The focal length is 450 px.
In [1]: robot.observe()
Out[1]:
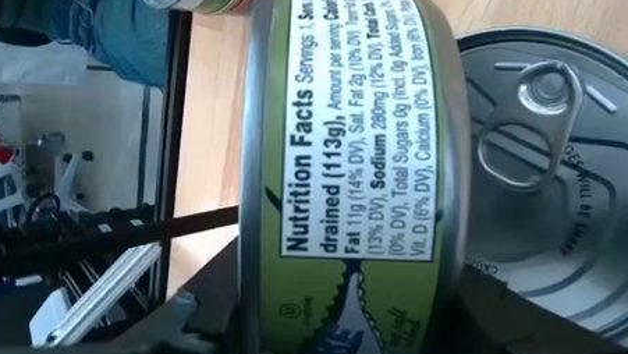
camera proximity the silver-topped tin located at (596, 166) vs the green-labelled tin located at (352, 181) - The green-labelled tin
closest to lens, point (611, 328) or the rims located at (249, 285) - The rims located at (249, 285)
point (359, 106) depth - 2.9 in
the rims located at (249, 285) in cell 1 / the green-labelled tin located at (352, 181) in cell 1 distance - 1.0 in
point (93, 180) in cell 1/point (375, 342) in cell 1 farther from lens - Point (93, 180) in cell 1
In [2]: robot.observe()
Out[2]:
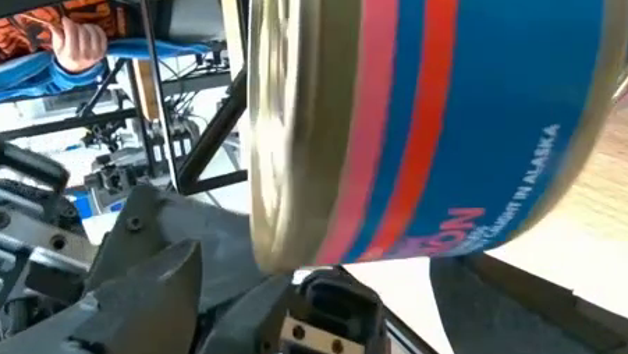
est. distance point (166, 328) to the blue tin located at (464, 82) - 2.3 in
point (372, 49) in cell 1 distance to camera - 3.1 in
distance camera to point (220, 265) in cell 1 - 3.4 in
